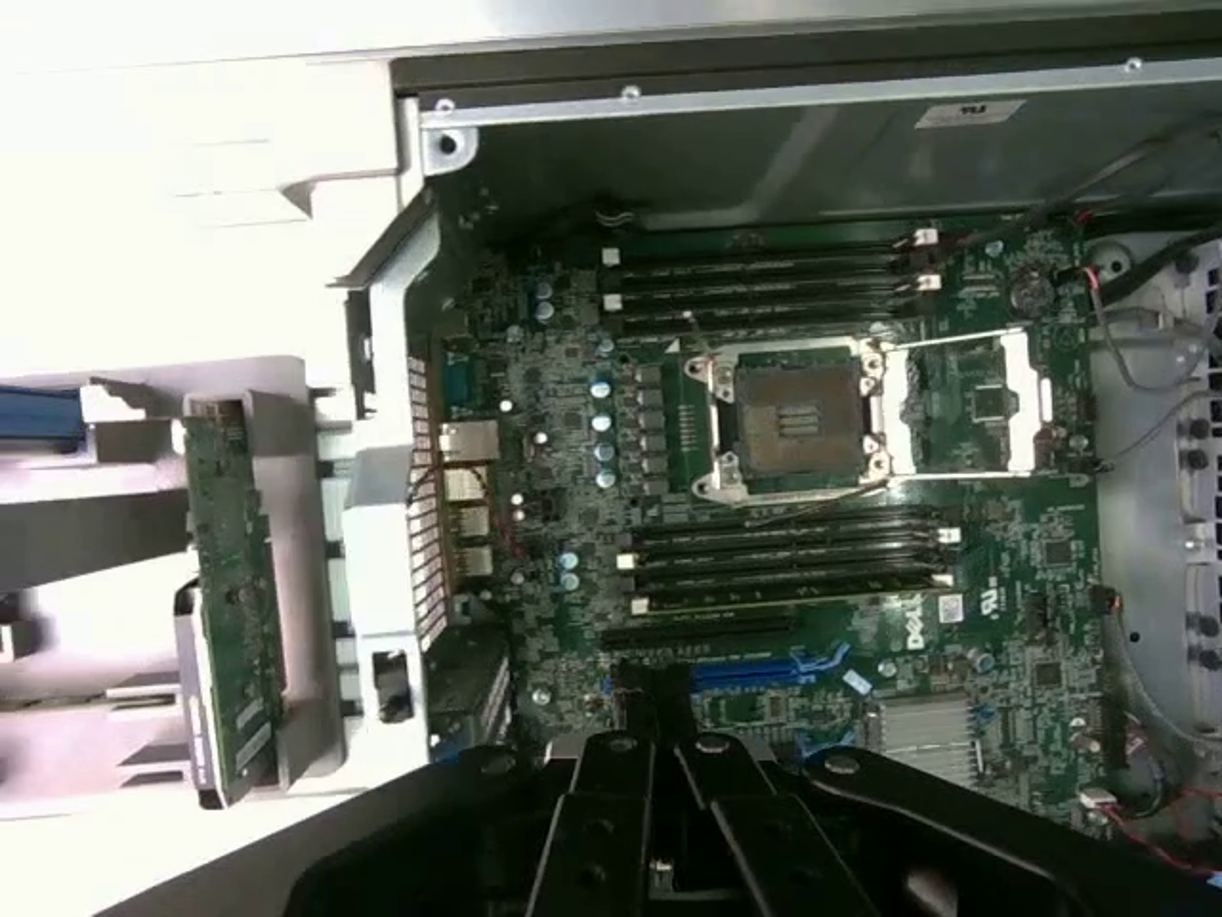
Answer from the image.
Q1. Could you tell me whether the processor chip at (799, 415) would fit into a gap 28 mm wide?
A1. No

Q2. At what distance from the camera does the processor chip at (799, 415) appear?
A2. 349 mm

